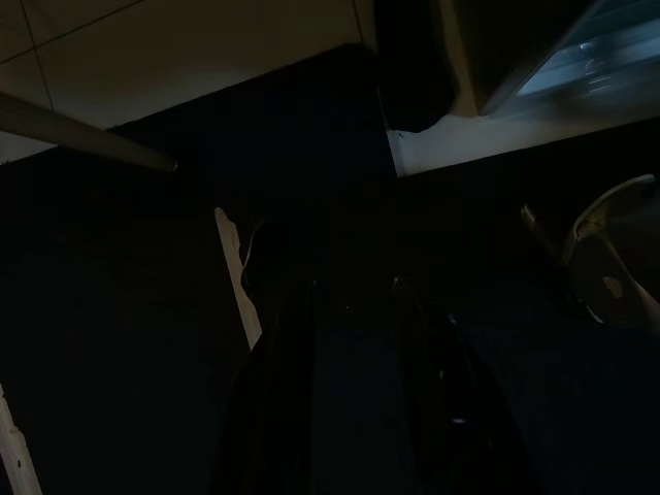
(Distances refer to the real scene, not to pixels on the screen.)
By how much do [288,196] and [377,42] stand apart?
0.662ft

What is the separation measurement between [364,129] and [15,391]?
0.656m

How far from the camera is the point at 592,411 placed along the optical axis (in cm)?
47.6

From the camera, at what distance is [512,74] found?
0.317 m

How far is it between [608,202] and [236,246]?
0.406 m

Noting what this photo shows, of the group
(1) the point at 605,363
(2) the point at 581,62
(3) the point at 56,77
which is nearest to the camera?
(2) the point at 581,62

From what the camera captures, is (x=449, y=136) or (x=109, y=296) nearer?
(x=449, y=136)

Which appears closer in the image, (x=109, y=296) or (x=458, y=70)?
(x=458, y=70)

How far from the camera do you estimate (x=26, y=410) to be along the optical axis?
645mm

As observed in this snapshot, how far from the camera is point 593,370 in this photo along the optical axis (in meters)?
0.470

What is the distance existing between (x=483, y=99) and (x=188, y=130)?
1.152ft

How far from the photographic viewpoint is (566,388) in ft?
1.568

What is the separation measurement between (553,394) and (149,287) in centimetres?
52.4

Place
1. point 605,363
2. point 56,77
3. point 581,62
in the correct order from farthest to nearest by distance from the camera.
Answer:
point 56,77, point 605,363, point 581,62

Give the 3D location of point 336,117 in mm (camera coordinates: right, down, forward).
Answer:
(4, -151, 489)

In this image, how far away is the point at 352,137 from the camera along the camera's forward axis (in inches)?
19.26

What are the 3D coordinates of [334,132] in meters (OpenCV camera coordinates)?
(0.002, -0.133, 0.492)

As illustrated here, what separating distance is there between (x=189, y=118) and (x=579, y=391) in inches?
22.39

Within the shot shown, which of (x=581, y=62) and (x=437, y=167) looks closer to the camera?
(x=581, y=62)

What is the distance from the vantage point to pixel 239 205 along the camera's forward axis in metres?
0.525

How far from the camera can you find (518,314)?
0.477 metres

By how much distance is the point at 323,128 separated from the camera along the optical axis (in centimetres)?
49.4

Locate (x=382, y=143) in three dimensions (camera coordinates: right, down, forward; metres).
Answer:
(0.056, -0.118, 0.484)
